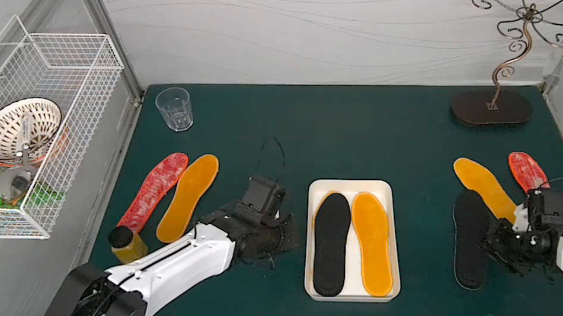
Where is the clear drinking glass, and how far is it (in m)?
(173, 103), 1.149 m
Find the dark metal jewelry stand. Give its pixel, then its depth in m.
(483, 107), 1.193 m
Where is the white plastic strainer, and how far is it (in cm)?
(18, 129), 68.1 cm
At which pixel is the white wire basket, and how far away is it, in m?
(0, 152), 0.655 m
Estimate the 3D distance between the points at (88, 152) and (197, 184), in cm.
34.1
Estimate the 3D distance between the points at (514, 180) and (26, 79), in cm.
105.0
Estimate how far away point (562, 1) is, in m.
0.976
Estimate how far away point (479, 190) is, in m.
1.032
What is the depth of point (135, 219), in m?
0.972
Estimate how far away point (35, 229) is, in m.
0.593
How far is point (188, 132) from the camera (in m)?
1.144
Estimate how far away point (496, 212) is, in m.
0.993
